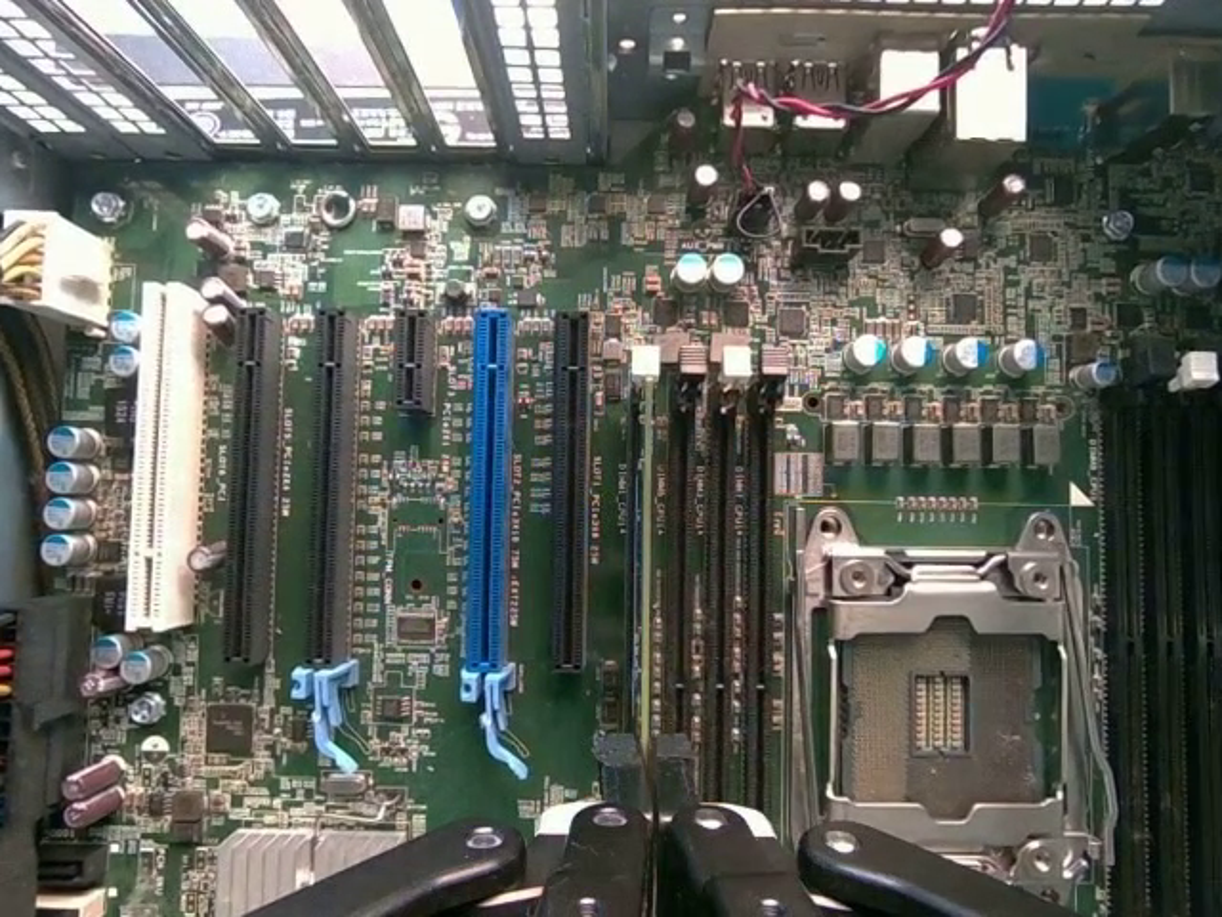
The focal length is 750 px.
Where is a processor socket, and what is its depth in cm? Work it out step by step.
Pixel: (942, 709)
Endpoints: (792, 701), (1088, 703)
Size in the image = sqrt((1088 - 792)^2 + (703 - 701)^2) = 296 px
Actual size ≈ 7.7 cm
Depth = focal length * actual size / size in the image = 750 * 7.7 / 296 = 19.5 cm
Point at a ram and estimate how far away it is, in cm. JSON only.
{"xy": [638, 575], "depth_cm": 19.4}
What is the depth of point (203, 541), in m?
0.20
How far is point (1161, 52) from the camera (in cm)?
17.9
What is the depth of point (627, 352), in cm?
20.0
